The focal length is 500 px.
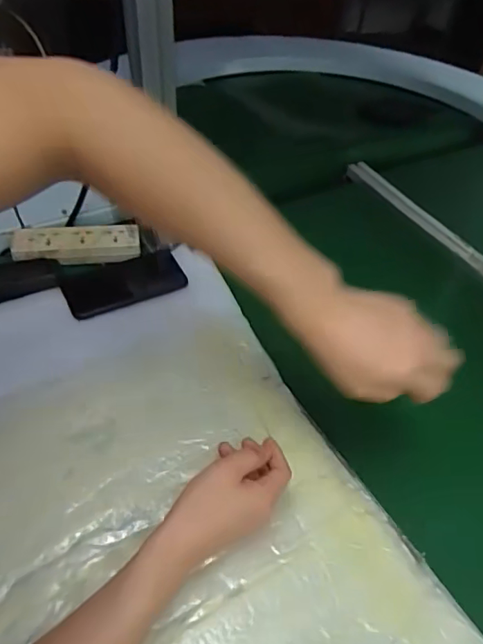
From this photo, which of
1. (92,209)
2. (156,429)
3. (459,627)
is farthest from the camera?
(92,209)

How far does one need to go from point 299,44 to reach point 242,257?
1.217m

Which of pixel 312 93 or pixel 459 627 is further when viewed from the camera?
pixel 312 93

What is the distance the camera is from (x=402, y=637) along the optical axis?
417 mm

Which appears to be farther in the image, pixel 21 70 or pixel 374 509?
pixel 374 509

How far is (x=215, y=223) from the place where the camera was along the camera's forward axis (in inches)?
14.25

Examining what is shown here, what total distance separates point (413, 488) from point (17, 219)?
0.714 m

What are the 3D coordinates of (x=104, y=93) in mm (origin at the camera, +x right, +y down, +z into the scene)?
(-86, -146, 327)

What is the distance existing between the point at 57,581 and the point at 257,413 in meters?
0.253

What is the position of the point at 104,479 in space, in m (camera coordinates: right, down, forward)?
(-0.139, 0.160, 0.511)

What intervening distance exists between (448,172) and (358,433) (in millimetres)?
611

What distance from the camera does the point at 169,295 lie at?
68.9cm

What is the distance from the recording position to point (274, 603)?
17.17 inches

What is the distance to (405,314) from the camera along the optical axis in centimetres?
41.3

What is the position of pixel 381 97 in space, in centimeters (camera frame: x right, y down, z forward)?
(36.6, -58.4, 128.8)

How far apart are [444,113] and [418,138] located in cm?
14.9

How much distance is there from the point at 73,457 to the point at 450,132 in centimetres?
111.7

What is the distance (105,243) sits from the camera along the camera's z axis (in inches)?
28.74

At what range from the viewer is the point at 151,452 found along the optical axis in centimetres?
53.2

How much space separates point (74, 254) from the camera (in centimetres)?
72.1

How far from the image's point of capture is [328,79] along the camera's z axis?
1.328 metres

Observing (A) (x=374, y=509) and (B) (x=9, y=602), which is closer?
(B) (x=9, y=602)

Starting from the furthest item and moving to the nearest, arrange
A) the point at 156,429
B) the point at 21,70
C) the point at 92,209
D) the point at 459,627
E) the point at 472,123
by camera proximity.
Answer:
the point at 472,123, the point at 92,209, the point at 156,429, the point at 459,627, the point at 21,70
